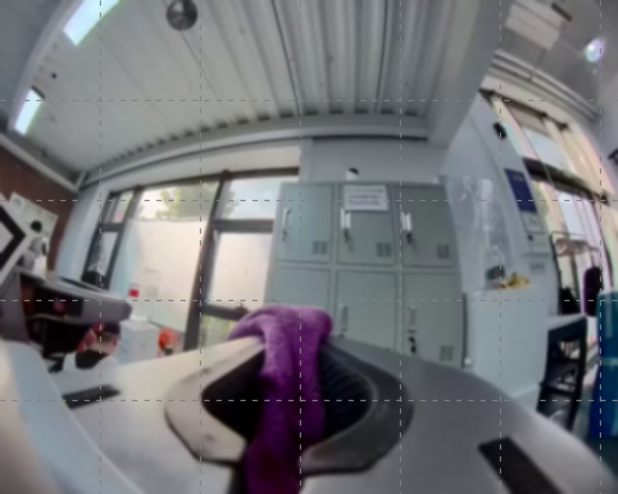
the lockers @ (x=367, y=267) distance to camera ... 81.7 centimeters.
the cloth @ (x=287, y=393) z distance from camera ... 7.3 centimeters.
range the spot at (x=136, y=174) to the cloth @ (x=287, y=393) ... 334.7 centimeters.
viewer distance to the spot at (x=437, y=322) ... 70.5 centimeters.
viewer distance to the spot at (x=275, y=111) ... 157.4 centimeters.
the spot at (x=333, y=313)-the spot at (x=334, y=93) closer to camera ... The spot at (x=333, y=313).
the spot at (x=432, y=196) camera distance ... 87.9 centimeters.
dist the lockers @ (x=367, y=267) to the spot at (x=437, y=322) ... 38.9 centimeters.
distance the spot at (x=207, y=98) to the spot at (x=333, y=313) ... 210.2 centimeters.
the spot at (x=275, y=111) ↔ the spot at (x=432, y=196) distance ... 159.0 centimeters.
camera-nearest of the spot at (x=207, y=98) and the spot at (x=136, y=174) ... The spot at (x=207, y=98).
